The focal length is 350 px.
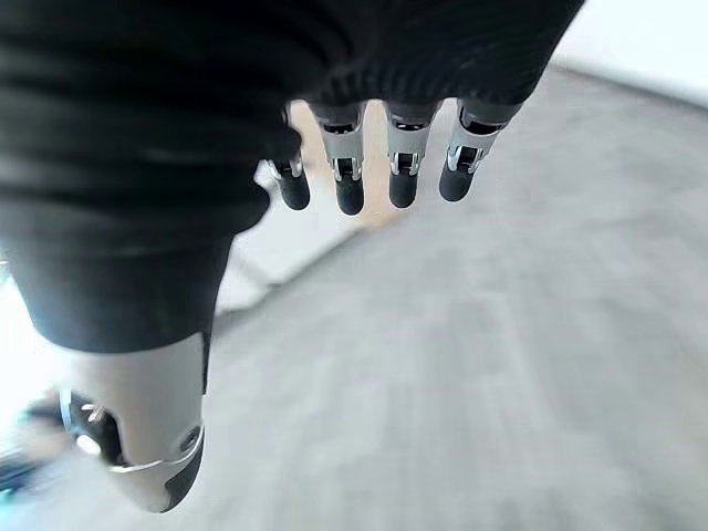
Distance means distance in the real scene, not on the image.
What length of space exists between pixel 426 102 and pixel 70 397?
9.2cm

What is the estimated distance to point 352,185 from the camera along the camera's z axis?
7.08 inches

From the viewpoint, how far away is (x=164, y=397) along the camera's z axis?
0.222ft

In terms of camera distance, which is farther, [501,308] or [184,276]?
[501,308]

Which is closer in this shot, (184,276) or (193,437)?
(184,276)

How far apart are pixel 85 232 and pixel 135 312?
0.015 m

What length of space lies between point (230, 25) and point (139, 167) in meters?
0.020

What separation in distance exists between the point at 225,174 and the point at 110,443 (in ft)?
0.182

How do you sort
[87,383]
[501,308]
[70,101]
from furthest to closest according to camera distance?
[501,308] → [87,383] → [70,101]

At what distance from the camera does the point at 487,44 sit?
61 mm

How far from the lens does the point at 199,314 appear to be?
6.5 cm

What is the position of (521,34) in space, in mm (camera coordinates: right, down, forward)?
(31, -41, 57)

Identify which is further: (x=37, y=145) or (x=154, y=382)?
(x=154, y=382)

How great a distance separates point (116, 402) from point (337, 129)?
0.316 feet

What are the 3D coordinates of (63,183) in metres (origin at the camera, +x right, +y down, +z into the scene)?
(-0.032, -0.012, 0.042)

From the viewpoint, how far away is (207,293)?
0.063m

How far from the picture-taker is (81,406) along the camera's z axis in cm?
6.7

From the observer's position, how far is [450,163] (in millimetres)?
165

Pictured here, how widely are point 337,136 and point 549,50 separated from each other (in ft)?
0.219

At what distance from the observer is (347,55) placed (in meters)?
0.055

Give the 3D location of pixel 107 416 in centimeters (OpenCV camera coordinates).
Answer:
(-4.2, 2.4, 6.5)

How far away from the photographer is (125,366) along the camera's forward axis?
61mm

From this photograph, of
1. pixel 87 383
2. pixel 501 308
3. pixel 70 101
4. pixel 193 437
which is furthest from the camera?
pixel 501 308
